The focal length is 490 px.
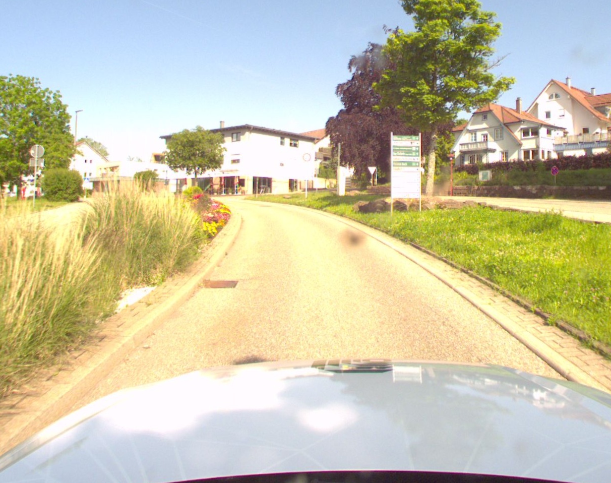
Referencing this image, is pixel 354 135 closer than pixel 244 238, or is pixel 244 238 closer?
pixel 244 238

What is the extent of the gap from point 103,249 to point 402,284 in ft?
13.1

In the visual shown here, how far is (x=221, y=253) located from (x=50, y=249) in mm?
5529

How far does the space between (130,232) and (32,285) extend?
8.51 ft

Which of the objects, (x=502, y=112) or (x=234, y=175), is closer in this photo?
(x=502, y=112)

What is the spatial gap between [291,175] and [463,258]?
205ft

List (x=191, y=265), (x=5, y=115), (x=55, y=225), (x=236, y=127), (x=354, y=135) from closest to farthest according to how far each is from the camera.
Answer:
1. (x=55, y=225)
2. (x=191, y=265)
3. (x=5, y=115)
4. (x=354, y=135)
5. (x=236, y=127)

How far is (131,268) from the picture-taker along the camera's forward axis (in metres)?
6.61

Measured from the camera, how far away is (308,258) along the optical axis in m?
9.44

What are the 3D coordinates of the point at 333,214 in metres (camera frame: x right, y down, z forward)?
(1.30, -1.18, 21.01)

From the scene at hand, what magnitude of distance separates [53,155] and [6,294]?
117 feet

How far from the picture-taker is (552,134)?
178 ft

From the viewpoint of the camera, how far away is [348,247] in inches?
430

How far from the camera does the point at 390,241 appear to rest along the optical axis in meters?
11.5

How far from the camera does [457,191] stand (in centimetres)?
4123

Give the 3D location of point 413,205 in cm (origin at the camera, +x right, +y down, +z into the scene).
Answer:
(377, -124, 1669)

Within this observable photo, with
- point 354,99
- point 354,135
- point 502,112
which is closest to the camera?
point 354,135

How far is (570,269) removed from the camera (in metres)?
6.42

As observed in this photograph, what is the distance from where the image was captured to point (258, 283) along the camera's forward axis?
737cm

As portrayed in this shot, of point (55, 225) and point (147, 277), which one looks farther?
point (147, 277)

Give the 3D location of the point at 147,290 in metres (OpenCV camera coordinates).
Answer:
(-2.01, 0.60, 6.70)

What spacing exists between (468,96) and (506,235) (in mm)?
10105

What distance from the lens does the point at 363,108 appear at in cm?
5172
